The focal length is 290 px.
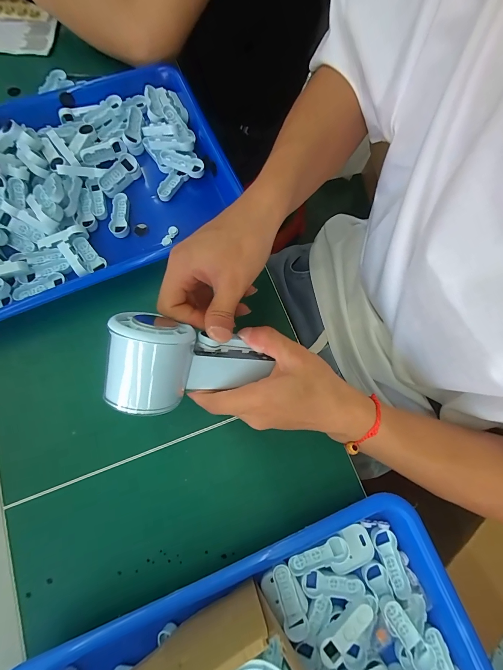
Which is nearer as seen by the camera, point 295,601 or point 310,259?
point 295,601

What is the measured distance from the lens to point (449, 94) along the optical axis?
0.179 m

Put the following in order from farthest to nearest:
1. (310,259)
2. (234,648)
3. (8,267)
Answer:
(310,259)
(8,267)
(234,648)

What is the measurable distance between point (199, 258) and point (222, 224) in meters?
0.033

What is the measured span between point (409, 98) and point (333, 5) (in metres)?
0.108

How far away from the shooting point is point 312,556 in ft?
0.785

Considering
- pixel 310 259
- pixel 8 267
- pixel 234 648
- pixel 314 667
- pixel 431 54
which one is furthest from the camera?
pixel 310 259

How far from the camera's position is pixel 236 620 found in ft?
0.619

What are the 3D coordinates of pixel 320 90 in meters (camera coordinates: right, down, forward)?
(0.060, -0.212, 0.250)

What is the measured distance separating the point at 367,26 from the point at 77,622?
51.4 centimetres

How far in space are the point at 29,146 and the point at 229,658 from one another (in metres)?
0.456

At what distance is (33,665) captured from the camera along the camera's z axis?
19.8 cm

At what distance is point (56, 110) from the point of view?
32.8cm

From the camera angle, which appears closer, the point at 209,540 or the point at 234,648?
the point at 234,648

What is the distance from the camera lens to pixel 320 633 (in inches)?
8.74

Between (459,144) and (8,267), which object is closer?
(459,144)

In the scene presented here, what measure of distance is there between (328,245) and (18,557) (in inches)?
17.53

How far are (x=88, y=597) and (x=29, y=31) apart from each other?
2.092 ft

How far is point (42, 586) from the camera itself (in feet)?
0.762

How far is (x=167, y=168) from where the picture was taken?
329 mm

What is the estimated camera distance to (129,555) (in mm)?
242

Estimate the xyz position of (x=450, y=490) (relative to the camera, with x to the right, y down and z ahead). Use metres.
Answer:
(0.162, 0.127, 0.235)

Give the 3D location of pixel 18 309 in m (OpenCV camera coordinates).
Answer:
(-0.210, -0.023, 0.261)
